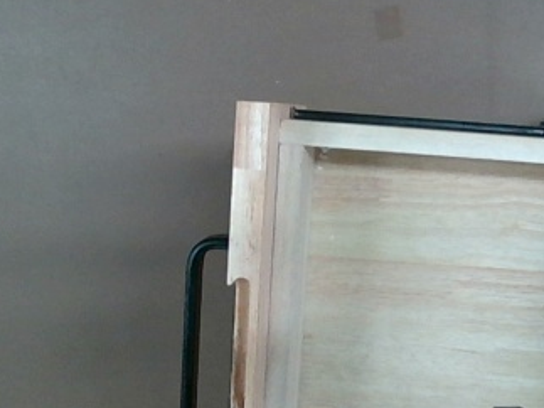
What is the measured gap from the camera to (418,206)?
0.41 metres

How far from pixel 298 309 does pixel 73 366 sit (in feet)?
1.21

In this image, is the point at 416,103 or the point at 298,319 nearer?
the point at 298,319

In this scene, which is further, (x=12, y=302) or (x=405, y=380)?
(x=12, y=302)

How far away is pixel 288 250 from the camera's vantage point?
0.36 metres

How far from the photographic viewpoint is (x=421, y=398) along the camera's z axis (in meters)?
0.43

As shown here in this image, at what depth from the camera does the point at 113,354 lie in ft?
2.25

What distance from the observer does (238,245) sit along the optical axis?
329mm

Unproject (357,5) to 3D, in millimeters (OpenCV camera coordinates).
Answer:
(81, -186, 602)

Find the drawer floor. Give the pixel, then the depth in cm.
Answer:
[506,324], 41.2 cm

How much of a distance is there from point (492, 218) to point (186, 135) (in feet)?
1.11

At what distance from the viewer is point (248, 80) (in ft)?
2.06

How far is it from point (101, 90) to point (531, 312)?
449 mm

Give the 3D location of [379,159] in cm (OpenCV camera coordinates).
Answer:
(6.9, -2.8, 40.9)

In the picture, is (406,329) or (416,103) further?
(416,103)

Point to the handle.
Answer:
(191, 373)

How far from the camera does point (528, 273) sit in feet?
1.33

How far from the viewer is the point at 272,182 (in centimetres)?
33.0

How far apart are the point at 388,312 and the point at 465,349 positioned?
56mm
